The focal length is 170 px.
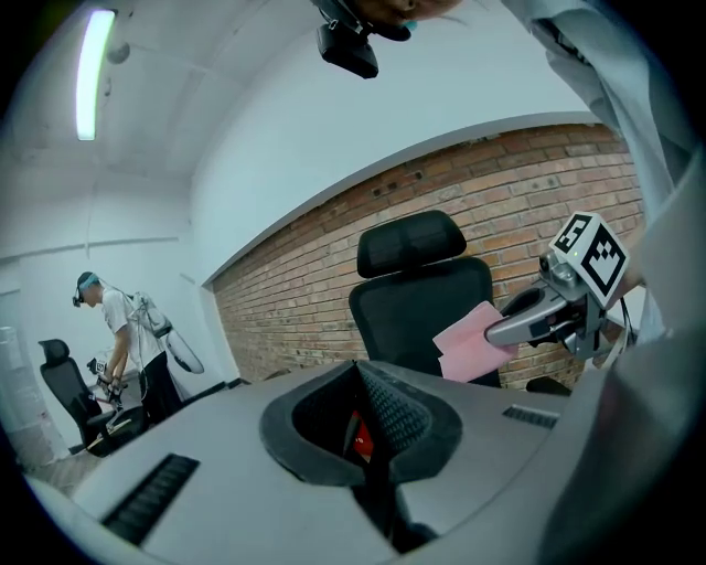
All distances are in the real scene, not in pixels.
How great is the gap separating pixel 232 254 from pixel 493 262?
62.15 inches

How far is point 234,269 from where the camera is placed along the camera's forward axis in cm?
141.4

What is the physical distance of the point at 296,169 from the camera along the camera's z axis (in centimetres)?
73.0

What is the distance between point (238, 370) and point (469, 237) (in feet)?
8.79

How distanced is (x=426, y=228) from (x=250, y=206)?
104.3cm

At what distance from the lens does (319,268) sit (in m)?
0.90

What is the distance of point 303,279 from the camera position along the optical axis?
3.170 ft

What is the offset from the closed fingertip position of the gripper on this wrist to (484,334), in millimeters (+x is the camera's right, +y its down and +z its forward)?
(162, 17, 59)

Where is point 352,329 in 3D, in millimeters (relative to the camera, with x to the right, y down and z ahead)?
(16, 263, 840)

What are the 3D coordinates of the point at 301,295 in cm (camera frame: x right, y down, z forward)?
(-29.2, 10.0, 99.1)

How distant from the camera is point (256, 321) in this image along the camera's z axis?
1312 millimetres

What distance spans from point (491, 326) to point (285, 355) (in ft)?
4.34

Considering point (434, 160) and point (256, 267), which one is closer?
point (434, 160)

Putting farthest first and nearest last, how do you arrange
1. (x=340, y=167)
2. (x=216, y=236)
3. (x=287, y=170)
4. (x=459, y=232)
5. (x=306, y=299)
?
(x=216, y=236)
(x=306, y=299)
(x=287, y=170)
(x=340, y=167)
(x=459, y=232)

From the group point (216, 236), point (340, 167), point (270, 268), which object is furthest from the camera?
point (216, 236)

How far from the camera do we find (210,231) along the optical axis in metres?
1.33

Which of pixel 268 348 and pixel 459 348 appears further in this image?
pixel 268 348

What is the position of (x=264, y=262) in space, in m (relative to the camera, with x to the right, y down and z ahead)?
(-0.630, -0.125, 1.147)

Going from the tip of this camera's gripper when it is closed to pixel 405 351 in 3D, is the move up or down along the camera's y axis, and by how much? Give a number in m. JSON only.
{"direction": "down", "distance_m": 0.199}

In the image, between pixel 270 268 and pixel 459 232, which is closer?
pixel 459 232

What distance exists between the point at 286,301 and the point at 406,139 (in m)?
1.09

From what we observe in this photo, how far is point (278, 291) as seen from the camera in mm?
1102

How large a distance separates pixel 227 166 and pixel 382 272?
1.60 meters

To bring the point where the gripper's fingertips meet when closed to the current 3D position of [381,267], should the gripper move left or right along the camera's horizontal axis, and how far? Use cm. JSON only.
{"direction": "right", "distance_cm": 10.0}

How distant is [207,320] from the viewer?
1.72 meters

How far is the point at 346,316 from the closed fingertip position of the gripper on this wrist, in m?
0.75

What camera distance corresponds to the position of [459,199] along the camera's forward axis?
54.0 cm
